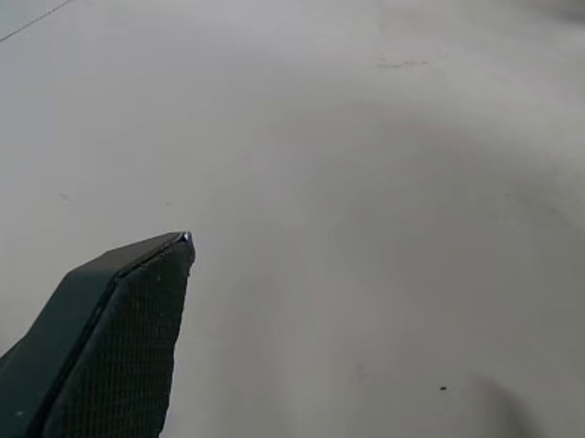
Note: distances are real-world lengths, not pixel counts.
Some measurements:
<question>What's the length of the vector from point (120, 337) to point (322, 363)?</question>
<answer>0.074 m</answer>
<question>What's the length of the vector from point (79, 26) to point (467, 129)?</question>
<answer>0.204 m</answer>
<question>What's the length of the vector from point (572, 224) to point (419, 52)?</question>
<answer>0.105 m</answer>
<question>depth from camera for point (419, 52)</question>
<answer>0.233 m</answer>
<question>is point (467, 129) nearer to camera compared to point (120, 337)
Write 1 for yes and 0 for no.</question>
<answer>0</answer>
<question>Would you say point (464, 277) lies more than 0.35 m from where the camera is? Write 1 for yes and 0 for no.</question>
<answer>0</answer>
